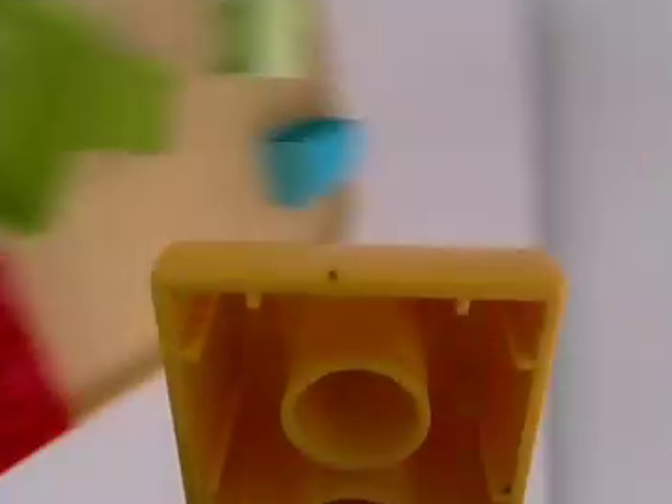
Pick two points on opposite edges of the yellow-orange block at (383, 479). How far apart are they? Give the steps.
Physical span ≈ 3.3 cm
Edge pixels: (184, 478), (527, 481)
Span in the image = sqrt((527 - 184)^2 + (481 - 478)^2) = 343 px
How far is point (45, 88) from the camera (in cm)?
20.0
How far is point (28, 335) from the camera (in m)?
0.22
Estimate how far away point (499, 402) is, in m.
0.07
